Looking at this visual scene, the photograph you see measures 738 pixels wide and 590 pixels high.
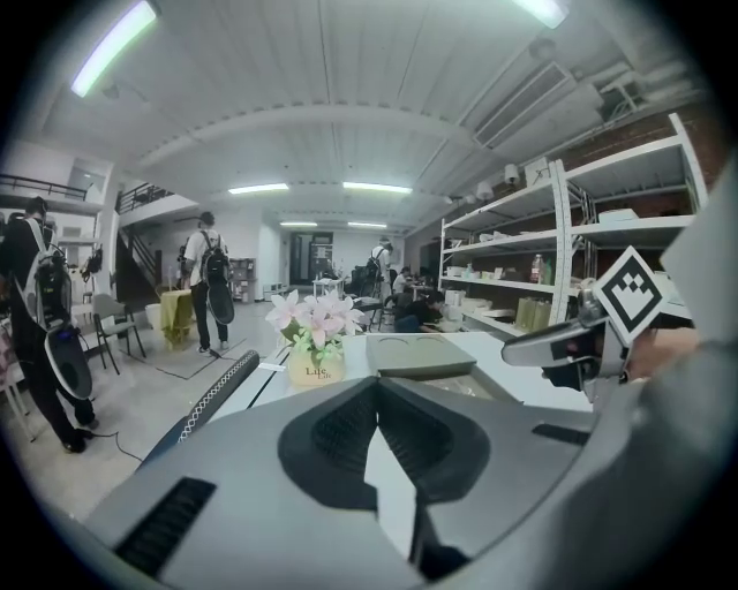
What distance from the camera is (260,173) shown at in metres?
2.59

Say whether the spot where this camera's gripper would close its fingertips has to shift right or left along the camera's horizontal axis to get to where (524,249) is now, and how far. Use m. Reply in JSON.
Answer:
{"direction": "right", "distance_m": 1.775}

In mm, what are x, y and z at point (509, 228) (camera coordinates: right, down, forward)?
(1850, -881, 1909)

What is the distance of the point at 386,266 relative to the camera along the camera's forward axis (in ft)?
10.22

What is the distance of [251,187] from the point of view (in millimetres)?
2453

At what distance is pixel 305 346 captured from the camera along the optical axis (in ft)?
0.85

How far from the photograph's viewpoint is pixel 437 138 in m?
1.78

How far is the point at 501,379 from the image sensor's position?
349 millimetres

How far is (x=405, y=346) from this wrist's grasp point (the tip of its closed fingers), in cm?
34.7

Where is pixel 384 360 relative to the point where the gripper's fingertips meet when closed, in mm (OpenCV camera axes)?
(20, 87, 246)

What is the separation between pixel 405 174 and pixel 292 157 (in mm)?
1991

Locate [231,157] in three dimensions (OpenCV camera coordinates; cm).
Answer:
(-227.2, -222.6, 192.7)

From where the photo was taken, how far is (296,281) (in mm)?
5199

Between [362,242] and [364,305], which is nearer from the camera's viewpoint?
[364,305]

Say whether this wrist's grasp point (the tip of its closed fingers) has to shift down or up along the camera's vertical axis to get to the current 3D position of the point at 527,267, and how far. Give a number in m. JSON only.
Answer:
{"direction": "up", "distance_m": 0.369}

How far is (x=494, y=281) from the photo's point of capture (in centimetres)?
158.7

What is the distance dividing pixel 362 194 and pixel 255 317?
11.901 ft

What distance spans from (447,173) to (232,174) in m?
4.04

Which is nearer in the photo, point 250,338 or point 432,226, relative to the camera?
point 250,338

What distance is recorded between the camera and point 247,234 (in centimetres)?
404.2

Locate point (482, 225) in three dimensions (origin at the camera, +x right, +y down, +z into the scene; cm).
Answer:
(165.1, -102.5, 224.2)

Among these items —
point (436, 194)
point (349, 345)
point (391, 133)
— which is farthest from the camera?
point (436, 194)

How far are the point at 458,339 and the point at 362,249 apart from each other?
521.5cm

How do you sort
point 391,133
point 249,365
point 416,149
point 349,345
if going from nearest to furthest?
point 249,365 → point 349,345 → point 391,133 → point 416,149

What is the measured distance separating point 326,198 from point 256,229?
212.0cm

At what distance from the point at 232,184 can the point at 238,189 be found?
798mm
